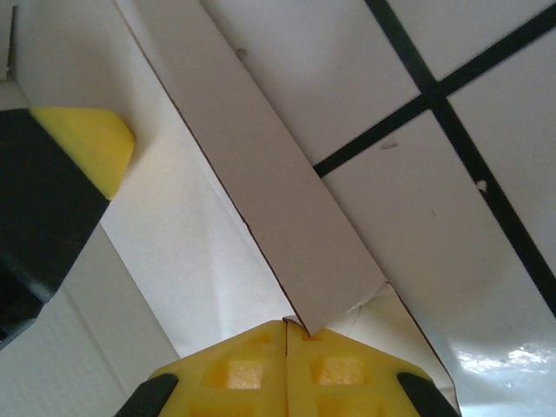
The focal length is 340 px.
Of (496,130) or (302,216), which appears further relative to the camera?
(302,216)

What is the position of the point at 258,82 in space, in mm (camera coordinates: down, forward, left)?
(-38, 100, 6)

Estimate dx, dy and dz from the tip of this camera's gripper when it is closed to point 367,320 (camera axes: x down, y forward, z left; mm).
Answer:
(-4, 4, -23)

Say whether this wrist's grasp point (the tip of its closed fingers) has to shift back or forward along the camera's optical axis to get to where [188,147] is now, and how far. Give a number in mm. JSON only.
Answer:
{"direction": "forward", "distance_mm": 27}

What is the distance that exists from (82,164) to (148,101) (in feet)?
0.114

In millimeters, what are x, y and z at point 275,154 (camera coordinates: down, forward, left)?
(-16, 95, 1)

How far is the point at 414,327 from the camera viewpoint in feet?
0.297

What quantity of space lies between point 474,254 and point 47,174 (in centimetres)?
11.8

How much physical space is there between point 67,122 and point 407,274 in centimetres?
11.1

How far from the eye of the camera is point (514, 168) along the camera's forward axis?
6.9 cm

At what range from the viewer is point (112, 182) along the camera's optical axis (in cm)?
11.4

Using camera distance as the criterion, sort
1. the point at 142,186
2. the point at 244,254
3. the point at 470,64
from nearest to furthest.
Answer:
the point at 470,64 → the point at 244,254 → the point at 142,186

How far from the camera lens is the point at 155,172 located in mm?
137

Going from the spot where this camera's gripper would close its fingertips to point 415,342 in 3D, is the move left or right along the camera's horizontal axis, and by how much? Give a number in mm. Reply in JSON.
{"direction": "right", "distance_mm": 35}

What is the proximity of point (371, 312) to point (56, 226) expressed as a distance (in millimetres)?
96

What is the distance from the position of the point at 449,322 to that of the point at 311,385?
4.6 centimetres

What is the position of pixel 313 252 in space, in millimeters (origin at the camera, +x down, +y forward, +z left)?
(10, 88, -9)

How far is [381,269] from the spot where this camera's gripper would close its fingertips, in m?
0.032

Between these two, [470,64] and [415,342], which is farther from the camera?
[415,342]

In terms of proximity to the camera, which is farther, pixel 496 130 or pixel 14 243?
pixel 14 243

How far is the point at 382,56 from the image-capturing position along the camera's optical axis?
0.256ft

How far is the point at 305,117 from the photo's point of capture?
0.308 feet

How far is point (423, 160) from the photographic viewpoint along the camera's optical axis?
0.260 feet

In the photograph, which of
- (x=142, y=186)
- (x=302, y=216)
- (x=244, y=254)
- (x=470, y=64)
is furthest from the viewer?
(x=142, y=186)

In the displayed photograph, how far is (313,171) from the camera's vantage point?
9.5 centimetres

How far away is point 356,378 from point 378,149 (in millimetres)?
52

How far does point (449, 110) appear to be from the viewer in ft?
0.240
